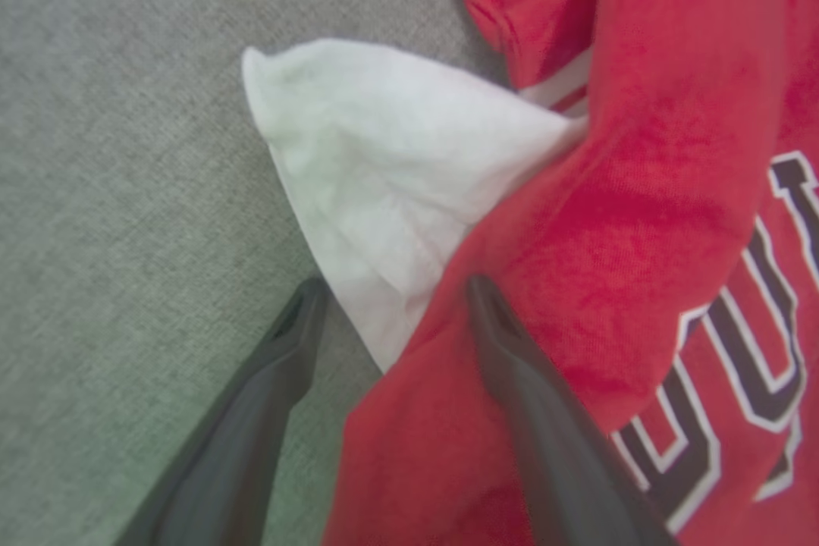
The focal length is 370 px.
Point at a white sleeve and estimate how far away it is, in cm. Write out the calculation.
Location: (384, 175)
Opposite edges: (246, 50), (469, 231)
Span in pixels = √((469 − 246)² + (231 − 50)²) = 287 px
Actual span ≈ 6.8 cm
Depth = focal length × actual span / span in pixels = 370 × 6.8 / 287 = 8.8 cm
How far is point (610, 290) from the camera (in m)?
0.088
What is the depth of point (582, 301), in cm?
8.9
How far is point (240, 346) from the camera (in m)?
0.090
